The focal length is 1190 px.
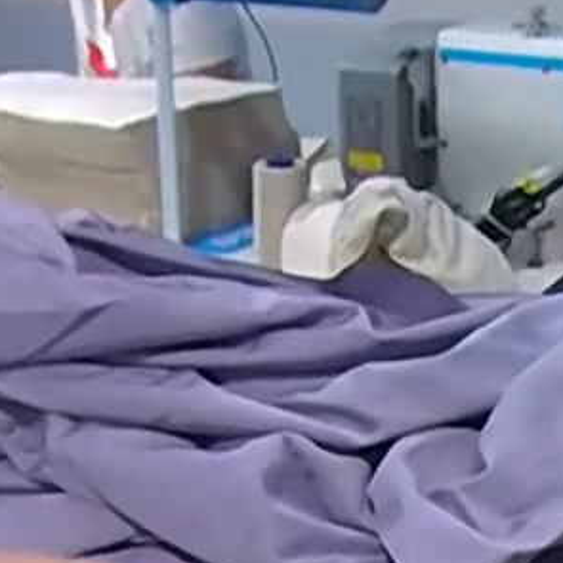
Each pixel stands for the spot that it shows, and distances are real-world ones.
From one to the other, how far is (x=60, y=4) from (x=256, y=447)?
213.8 centimetres

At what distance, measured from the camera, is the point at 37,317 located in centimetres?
57.3

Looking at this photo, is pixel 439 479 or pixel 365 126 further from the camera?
pixel 365 126

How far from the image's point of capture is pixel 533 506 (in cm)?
45.9

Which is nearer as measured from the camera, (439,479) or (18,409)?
(439,479)

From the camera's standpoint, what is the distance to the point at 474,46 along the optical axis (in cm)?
124.5

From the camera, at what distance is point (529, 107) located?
4.133ft

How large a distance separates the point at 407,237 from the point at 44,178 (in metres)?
0.458

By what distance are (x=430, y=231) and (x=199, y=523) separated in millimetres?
620

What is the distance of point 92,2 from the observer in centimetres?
244.8

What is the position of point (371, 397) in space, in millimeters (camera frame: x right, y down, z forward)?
(39, 51, 520)

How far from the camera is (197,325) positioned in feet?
1.871

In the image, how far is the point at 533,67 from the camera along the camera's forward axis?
1.239 m

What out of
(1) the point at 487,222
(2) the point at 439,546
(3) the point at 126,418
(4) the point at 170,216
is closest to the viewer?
(2) the point at 439,546

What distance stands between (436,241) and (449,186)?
21.0 cm

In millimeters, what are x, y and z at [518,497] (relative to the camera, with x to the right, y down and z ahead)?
(93, 85, 464)

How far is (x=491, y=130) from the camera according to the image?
126.7cm

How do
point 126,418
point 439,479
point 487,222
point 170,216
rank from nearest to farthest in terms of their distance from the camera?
point 439,479 → point 126,418 → point 487,222 → point 170,216

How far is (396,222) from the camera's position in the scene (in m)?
1.054

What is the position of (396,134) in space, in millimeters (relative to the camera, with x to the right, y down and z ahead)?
(120, -154, 1246)

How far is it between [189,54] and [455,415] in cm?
187.9

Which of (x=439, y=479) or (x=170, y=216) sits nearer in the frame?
(x=439, y=479)

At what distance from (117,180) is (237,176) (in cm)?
18.8
